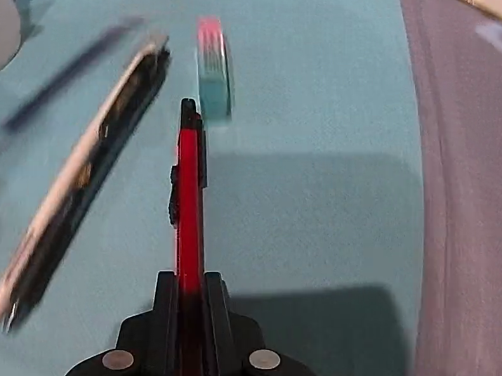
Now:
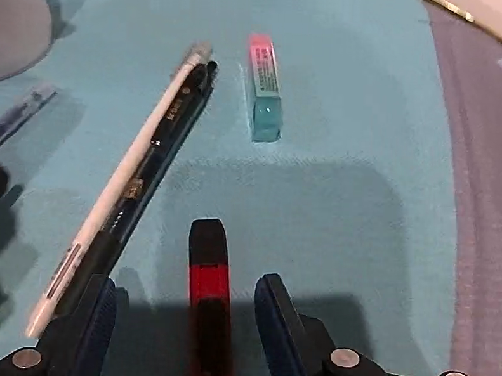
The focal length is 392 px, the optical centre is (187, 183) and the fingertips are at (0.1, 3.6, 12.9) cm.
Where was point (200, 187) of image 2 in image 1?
[149, 173]
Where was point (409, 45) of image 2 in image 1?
[375, 19]
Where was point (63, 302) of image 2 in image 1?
[19, 286]
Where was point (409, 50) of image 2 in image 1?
[376, 24]
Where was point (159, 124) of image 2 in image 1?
[106, 116]
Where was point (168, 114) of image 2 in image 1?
[115, 105]
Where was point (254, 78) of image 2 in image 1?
[200, 63]
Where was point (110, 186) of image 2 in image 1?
[62, 177]
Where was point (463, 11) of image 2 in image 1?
out of view
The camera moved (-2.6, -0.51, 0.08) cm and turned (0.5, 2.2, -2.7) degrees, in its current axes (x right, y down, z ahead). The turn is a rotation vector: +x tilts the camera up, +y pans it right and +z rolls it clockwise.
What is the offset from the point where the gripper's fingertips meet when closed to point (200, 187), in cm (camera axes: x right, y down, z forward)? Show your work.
Same point in image 1: (149, 173)
Lens distortion: small
With the camera's turn undone = (149, 173) rotated by (-0.5, -2.2, 2.7) degrees = (134, 174)
Parallax in x = 134 - 200 = -66 px
Pixels from centre = 134 - 187 = -53 px
Depth = (focal length * move right - pixels from centre * move ahead) / parallax = (392 * (-2.6) - (-53) * 0.08) / (-66) = (-1019.2 - (-4.24)) / (-66) = -1014.96 / (-66) = 15.4 cm
Right of the camera = (x - centre x) * depth / focal length = (200 - 187) * 15.4 / 392 = 0.5 cm
Down from the camera = (y - centre y) * depth / focal length = (187 - 183) * 15.4 / 392 = 0.2 cm
From the fingertips = (right, down, depth) - fingertips = (0.5, 0.2, 15.4) - (0.1, 3.6, 12.9) = (0.4, -3.4, 2.5) cm
Would the fingertips close on that exact spot? no
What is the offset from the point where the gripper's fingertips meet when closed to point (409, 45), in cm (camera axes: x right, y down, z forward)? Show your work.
Same point in image 1: (375, 19)
Lens distortion: too large to triangulate
Estimated depth: about 18.9 cm
Right of the camera: about 12.7 cm
Down from the camera: about -7.9 cm
From the fingertips = (right, down, depth) - fingertips = (12.7, -7.9, 18.9) - (0.1, 3.6, 12.9) = (12.6, -11.5, 6.0) cm
Would the fingertips close on that exact spot? no
